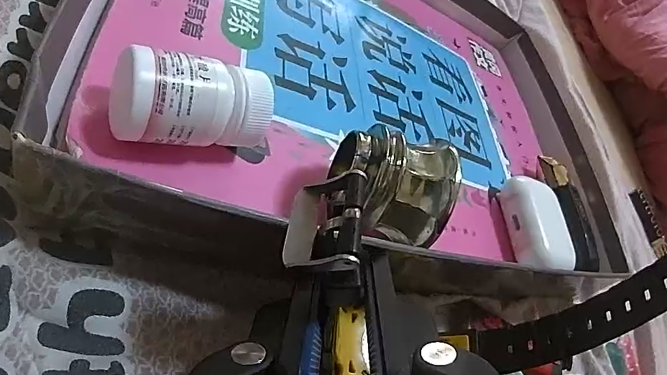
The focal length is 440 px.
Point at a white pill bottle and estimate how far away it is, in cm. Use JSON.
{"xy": [187, 96], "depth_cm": 11.4}
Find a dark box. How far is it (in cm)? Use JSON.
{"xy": [572, 199], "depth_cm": 24.5}
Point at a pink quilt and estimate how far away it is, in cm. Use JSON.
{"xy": [665, 5], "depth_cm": 61.9}
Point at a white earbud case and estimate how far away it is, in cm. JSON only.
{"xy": [536, 224], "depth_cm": 20.7}
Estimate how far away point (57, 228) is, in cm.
9.8
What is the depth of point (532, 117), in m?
0.323
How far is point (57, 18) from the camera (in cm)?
9.4
